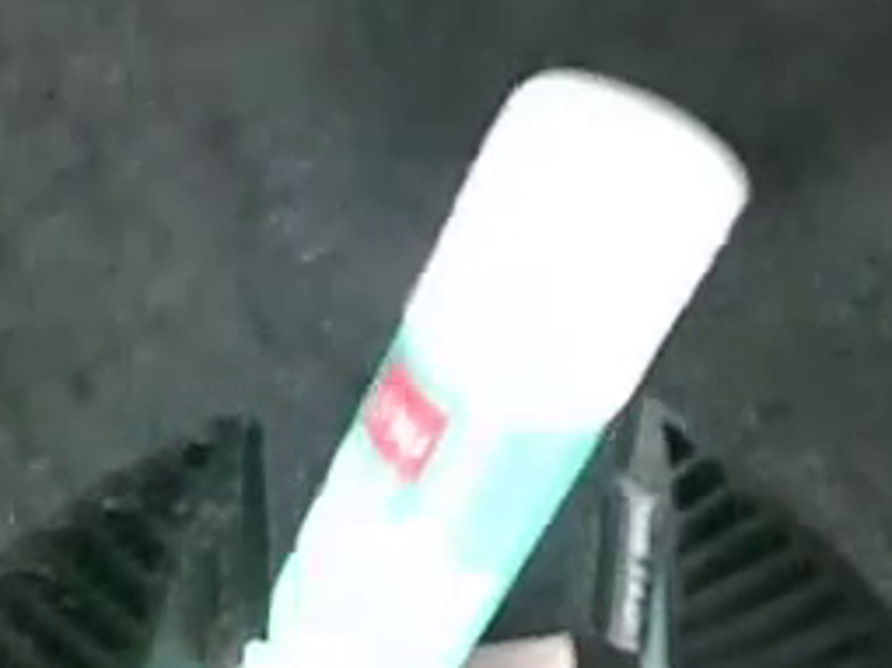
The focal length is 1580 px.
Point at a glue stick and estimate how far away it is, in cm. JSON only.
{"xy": [596, 204], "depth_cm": 12.1}
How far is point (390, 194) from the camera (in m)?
0.14
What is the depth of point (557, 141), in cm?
12.2
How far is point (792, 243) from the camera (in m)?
0.14
